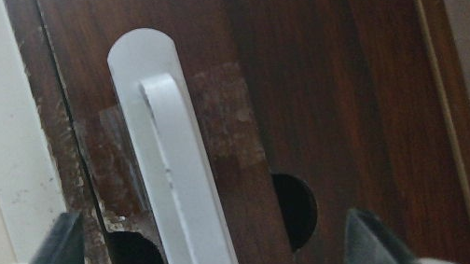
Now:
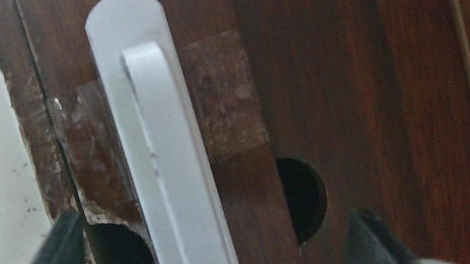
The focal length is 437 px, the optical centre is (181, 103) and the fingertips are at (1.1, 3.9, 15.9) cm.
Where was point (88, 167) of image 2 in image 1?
[107, 181]
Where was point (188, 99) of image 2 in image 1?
[196, 121]
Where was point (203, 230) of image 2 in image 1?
[211, 236]
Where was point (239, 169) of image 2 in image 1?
[239, 183]
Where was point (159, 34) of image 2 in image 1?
[171, 65]
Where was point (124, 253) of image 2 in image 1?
[138, 258]
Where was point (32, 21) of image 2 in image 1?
[61, 54]
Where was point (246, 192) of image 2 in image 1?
[245, 203]
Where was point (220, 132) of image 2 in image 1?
[223, 150]
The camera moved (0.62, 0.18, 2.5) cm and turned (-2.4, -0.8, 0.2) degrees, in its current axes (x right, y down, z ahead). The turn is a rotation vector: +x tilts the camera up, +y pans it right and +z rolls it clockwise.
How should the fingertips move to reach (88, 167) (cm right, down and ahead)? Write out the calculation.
Match in image 1: (107, 181)
Lens distortion: small
Without the rotation = (107, 181) rotated by (2.4, 0.8, -0.2) degrees = (114, 162)
Disparity in x = 114 − 88 = 26 px
Pixels from centre = 114 − 181 = -67 px
Depth = (focal length × move right − pixels from centre × move ahead) ÷ disparity = (437 × 0.62 − (-67) × 2.5) ÷ 26 = (270.94 − (-167.5)) ÷ 26 = 438.44 ÷ 26 = 16.9 cm
Right of the camera = (x − centre x) × depth ÷ focal length = (88 − 181) × 16.9 ÷ 437 = -3.6 cm
Down from the camera = (y − centre y) × depth ÷ focal length = (167 − 103) × 16.9 ÷ 437 = 2.5 cm
From the fingertips = (right, down, depth) − fingertips = (-3.6, 2.5, 16.9) − (1.1, 3.9, 15.9) = (-4.7, -1.4, 1.0) cm
Would the fingertips close on that exact spot? maybe
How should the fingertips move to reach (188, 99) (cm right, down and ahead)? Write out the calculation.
Match in image 1: (196, 121)
Lens distortion: small
Without the rotation = (196, 121) rotated by (2.4, 0.8, -0.2) degrees = (202, 103)
Disparity in x = 202 − 188 = 14 px
Pixels from centre = 202 − 181 = 21 px
Depth = (focal length × move right − pixels from centre × move ahead) ÷ disparity = (437 × 0.62 − 21 × 2.5) ÷ 14 = (270.94 − 52.5) ÷ 14 = 218.44 ÷ 14 = 15.6 cm
Right of the camera = (x − centre x) × depth ÷ focal length = (188 − 181) × 15.6 ÷ 437 = 0.2 cm
Down from the camera = (y − centre y) × depth ÷ focal length = (99 − 103) × 15.6 ÷ 437 = -0.1 cm
From the fingertips = (right, down, depth) − fingertips = (0.2, -0.1, 15.6) − (1.1, 3.9, 15.9) = (-0.9, -4.0, -0.3) cm
Would the fingertips close on that exact spot? no
